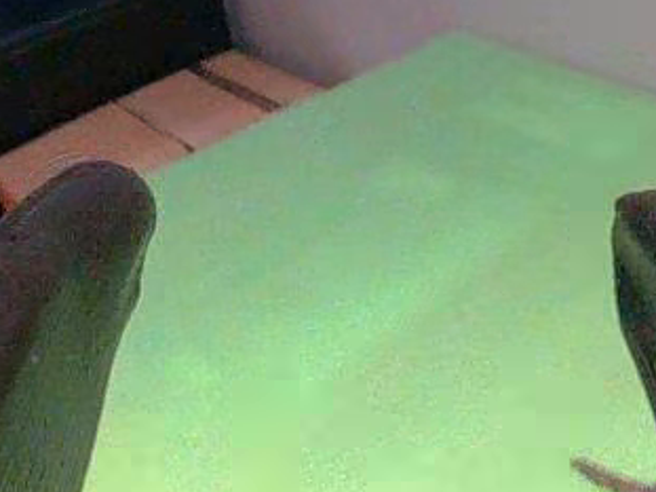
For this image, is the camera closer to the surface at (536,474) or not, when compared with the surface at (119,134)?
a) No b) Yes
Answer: b) Yes
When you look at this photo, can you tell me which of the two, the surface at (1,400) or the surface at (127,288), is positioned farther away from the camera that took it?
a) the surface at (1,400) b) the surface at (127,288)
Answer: b) the surface at (127,288)
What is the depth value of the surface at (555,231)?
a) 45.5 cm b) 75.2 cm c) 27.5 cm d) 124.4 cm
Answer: a) 45.5 cm
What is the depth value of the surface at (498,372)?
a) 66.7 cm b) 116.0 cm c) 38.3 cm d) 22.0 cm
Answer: c) 38.3 cm
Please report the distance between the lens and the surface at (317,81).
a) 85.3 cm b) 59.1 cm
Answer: a) 85.3 cm
